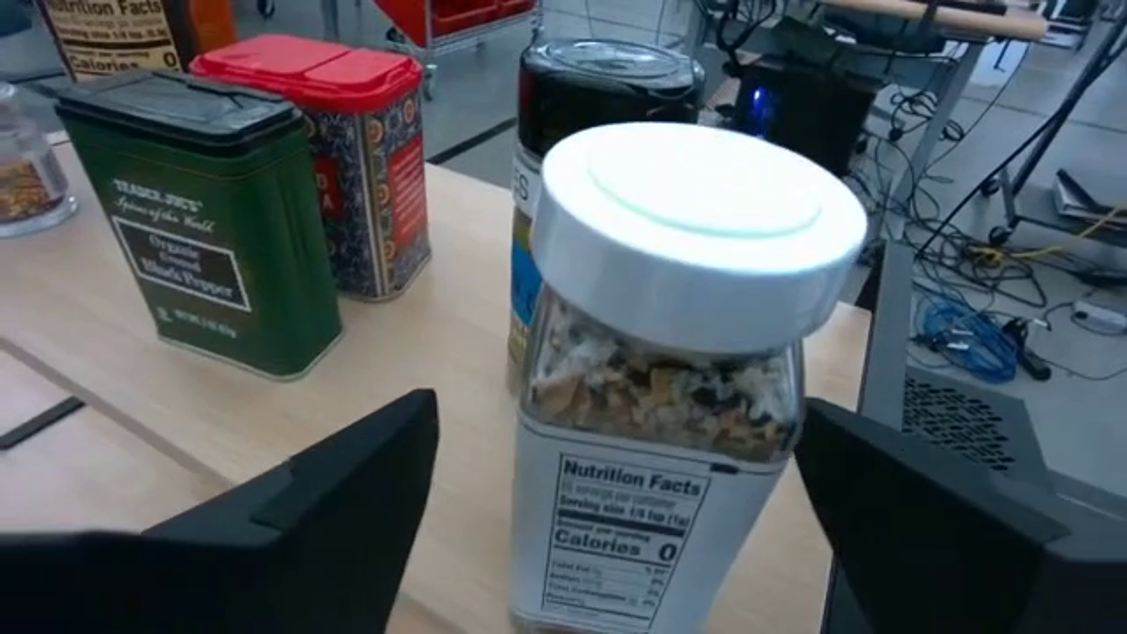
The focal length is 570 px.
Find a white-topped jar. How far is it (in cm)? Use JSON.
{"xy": [698, 229], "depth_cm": 6.8}
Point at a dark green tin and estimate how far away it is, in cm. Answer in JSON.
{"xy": [189, 143], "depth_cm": 14.0}
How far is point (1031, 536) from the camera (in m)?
0.060
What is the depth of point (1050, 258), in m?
2.198
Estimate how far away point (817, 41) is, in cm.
213.5
